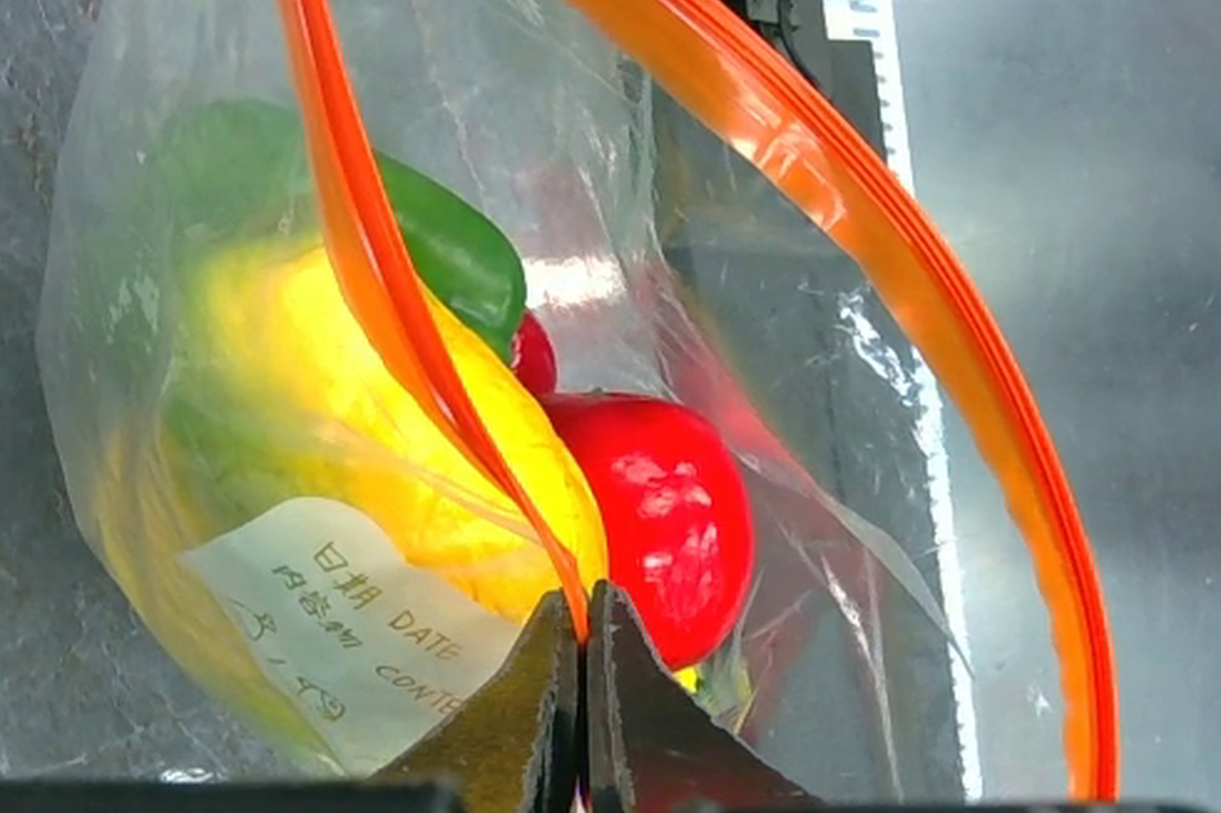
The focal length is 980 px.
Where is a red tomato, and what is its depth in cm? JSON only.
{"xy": [662, 473], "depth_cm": 21.7}
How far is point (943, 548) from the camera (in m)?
0.459
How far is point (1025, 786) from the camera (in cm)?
48.6
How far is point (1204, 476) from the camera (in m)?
0.555
